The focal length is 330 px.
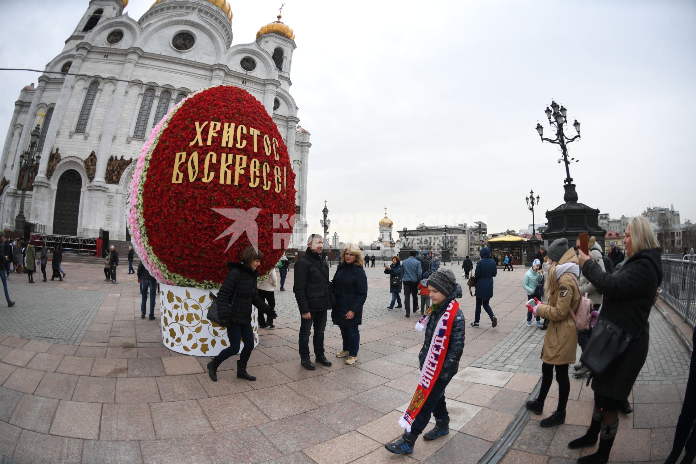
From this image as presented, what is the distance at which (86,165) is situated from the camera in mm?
28609

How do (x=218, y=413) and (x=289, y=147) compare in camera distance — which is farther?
(x=289, y=147)

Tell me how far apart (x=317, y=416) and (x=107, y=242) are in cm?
2702

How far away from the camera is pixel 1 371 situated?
12.8 ft

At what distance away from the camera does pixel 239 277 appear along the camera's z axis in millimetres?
4180

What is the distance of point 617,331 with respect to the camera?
2311 millimetres

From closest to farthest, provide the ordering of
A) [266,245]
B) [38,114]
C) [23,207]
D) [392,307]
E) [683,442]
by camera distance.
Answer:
[683,442]
[266,245]
[392,307]
[23,207]
[38,114]

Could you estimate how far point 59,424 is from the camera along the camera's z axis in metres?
2.97

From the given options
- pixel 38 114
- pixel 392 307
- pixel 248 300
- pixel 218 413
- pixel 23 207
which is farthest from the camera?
pixel 38 114

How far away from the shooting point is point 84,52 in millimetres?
31062

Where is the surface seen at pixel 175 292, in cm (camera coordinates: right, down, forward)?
(-267, 94, 511)

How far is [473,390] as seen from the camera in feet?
13.0

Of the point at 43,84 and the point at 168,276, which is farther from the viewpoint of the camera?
the point at 43,84

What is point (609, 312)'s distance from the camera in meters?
2.47

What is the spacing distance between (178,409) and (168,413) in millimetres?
108

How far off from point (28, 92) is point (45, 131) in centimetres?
927

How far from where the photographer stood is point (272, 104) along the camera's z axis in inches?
1459

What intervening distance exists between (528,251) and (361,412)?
27.5 m

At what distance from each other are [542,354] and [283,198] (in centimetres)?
404

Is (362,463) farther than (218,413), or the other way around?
(218,413)

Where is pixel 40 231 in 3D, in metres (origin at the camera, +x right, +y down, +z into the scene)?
(-25.53, -0.05, 27.36)

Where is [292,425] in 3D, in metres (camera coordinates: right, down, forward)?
(-0.53, 1.84, 3.14)

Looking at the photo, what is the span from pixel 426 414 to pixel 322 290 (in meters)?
2.44
